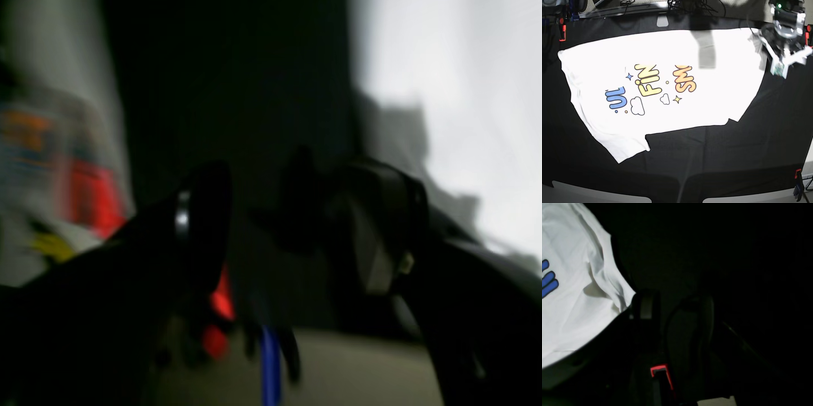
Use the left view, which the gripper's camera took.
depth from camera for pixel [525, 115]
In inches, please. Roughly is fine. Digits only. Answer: 6
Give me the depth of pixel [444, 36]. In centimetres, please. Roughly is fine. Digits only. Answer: 16
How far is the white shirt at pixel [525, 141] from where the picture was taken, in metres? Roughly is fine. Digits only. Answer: 0.14
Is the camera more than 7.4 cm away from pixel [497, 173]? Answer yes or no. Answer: yes
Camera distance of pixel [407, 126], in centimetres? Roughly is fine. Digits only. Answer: 18
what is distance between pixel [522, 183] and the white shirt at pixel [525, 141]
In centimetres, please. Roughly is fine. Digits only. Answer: 2
